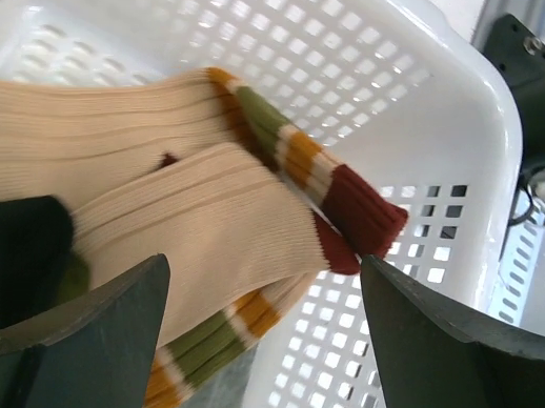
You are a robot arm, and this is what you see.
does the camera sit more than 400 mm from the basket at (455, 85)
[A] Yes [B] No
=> B
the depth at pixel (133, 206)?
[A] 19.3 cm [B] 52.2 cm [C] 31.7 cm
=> A
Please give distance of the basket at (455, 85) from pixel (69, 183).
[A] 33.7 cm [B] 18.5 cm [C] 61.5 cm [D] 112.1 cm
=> B
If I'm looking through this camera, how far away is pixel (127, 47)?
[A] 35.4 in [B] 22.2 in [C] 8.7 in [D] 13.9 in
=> C
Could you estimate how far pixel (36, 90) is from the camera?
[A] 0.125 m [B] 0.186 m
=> B
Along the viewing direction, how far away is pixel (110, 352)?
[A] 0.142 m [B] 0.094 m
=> B
